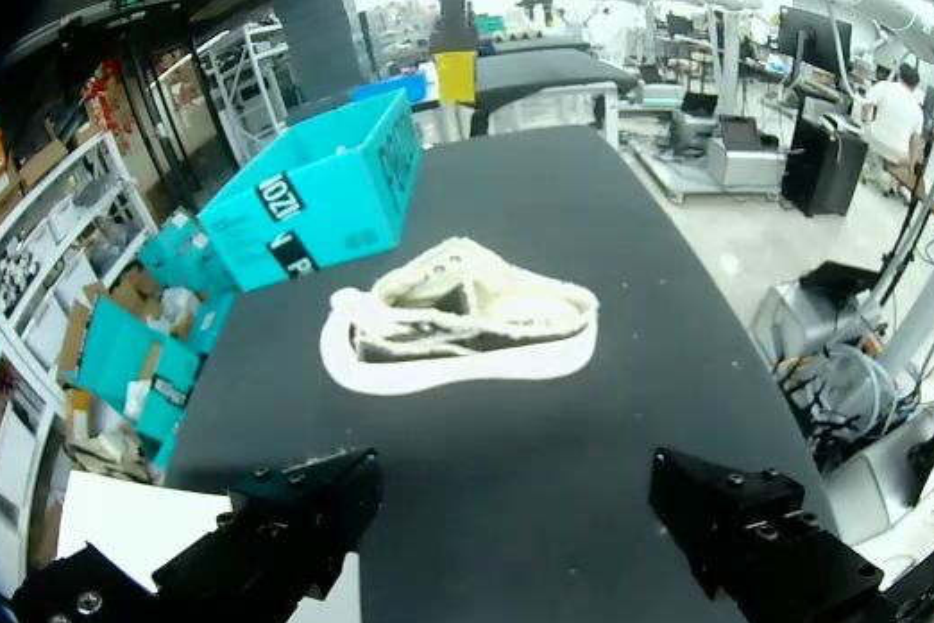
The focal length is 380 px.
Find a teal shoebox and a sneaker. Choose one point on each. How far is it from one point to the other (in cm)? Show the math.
Teal shoebox: at (317, 201), depth ≈ 42.4 cm
Sneaker: at (516, 335), depth ≈ 29.2 cm
Offset across the image ≈ 30.5 cm
Depth offset = 42.4 - 29.2 = 13.2 cm
Total distance = √(offset across the image² + depth offset²) = √(30.5² + 13.2²) = 33.2 cm
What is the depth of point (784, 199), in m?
1.729
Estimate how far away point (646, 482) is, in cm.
25.4
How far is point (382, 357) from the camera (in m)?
0.321
